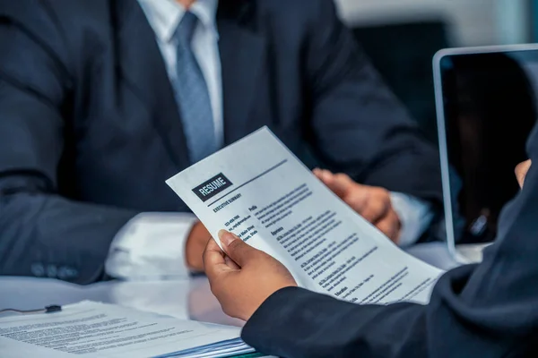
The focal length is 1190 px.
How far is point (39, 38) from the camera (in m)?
1.884
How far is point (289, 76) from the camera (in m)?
2.032
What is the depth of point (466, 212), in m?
1.588
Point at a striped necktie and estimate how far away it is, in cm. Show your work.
Pixel: (194, 94)
Endpoints: (185, 13), (203, 158)
Span in the image = √((203 - 185)² + (158 - 13)²) = 146 px
Real span ≈ 24.0 cm
Depth = focal length · real span / span in the image = 1190 · 24.0 / 146 = 195.6 cm
